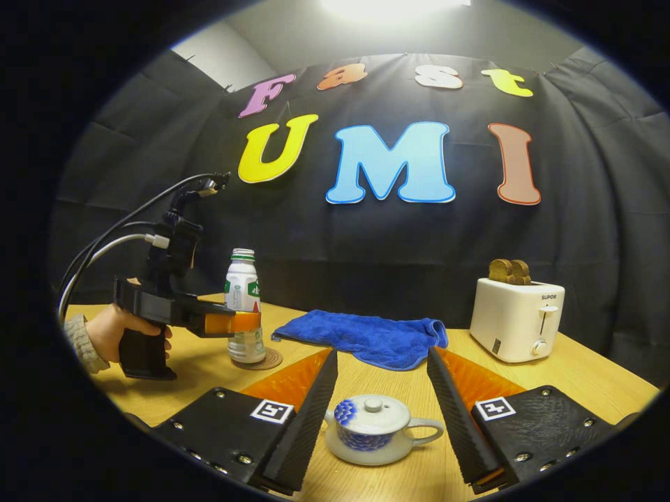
Input: How far into the scene is pixel <463, 211>, counting from the camera? Don't use digits.
Output: Five hundred twenty-six millimetres.
Input: Can you tell how much farther the camera is from pixel <525, 196> than from pixel <248, 345>? Don't use digits.
Output: One hundred seventy-six millimetres.
Input: Quick one: the bottle @ <245, 307> nearer the lens than the blue towel @ <366, 337>? Answer yes or no.
Output: Yes.
